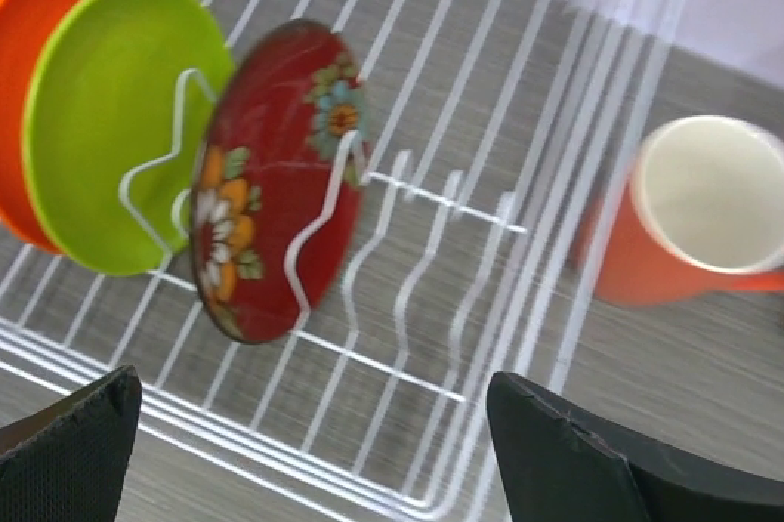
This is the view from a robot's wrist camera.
In the left-right direction, the dark red plate located at (293,98) is displaced from the claw by 0.6 inches left.
Centering the tool tip on the lime green plate located at (99,99) calls for a sideways translation of 4.1 inches left.
From the fingertips, the distance to the orange mug comes to 11.2 inches.
The orange plate located at (17,24) lies roughly 8.5 inches from the fingertips.
For the fingertips to be even with the dark red plate located at (293,98), the arm must advance 7.1 inches.
